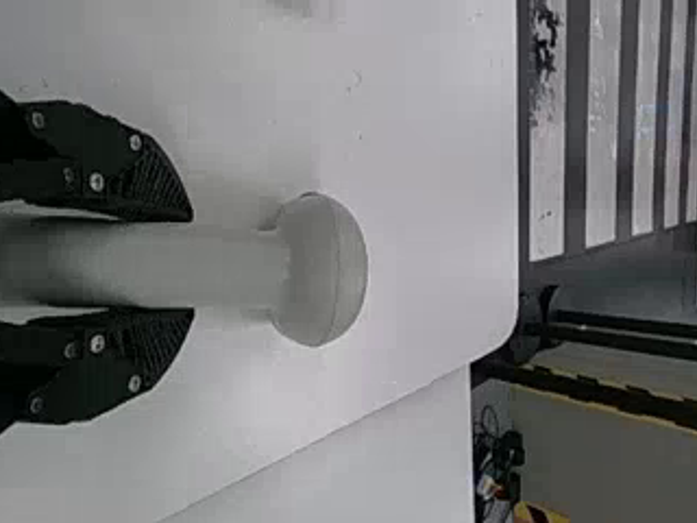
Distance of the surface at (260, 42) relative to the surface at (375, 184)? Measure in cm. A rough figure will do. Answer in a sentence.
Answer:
The real-world distance between the surface at (375, 184) and the surface at (260, 42) is approximately 11 centimeters.
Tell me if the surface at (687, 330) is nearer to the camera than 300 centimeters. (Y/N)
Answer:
Y
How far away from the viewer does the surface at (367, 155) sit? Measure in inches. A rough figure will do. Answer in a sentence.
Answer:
The camera sees the surface at (367, 155) at a depth of 12 inches.
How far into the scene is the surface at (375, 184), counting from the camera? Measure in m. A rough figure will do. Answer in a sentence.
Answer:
Looking through the camera, the surface at (375, 184) is about 0.31 meters away.
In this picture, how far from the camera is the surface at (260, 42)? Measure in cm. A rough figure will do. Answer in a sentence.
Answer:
The distance from the camera to the surface at (260, 42) is 24 centimeters.
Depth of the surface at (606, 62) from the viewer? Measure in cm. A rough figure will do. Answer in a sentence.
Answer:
The z-distance from the camera to the surface at (606, 62) is 279 centimeters.
